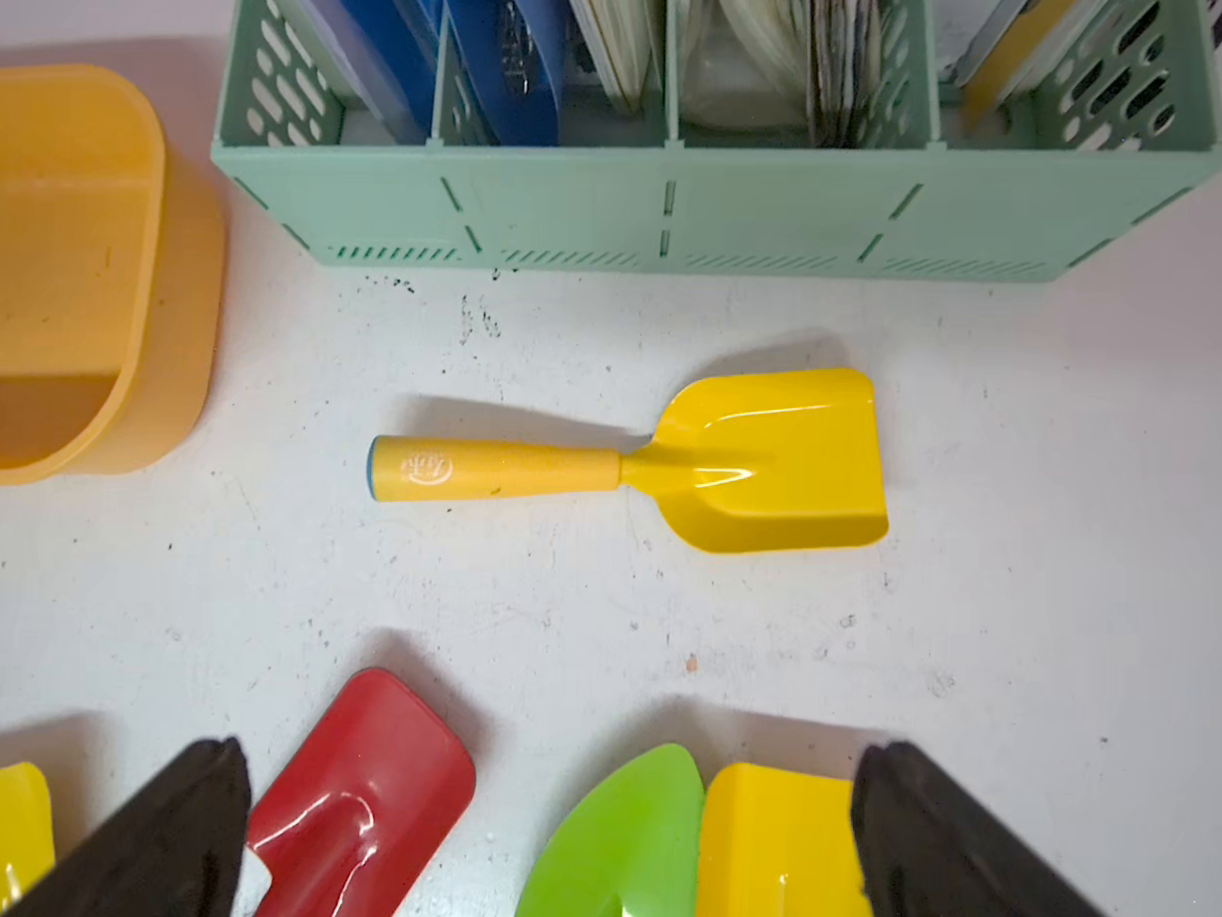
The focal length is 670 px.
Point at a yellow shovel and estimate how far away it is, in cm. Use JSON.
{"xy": [759, 466], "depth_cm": 28.1}
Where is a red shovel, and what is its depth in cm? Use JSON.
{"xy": [367, 798], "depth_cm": 26.8}
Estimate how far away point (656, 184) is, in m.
0.237
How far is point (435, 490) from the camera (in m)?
0.271
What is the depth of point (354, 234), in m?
0.290
